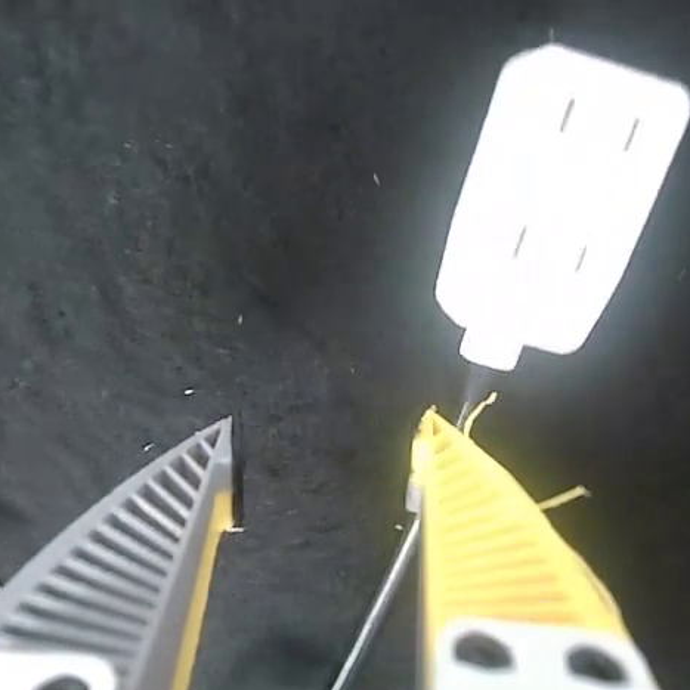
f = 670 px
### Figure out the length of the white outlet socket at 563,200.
5.8 cm end to end.

